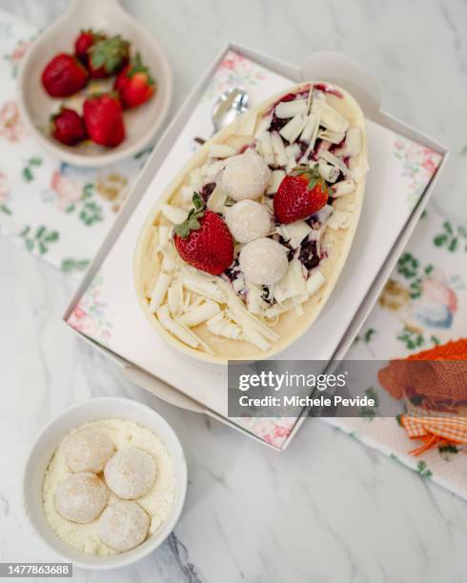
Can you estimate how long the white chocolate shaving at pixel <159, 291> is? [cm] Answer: 2.4cm.
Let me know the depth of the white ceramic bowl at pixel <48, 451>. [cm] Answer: 67.6cm.
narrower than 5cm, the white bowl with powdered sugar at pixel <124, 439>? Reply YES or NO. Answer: NO.
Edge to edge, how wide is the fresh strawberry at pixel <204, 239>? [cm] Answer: 3.2cm.
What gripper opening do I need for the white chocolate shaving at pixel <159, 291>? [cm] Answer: 0.8cm.
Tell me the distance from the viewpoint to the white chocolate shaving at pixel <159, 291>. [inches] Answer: 25.1in.
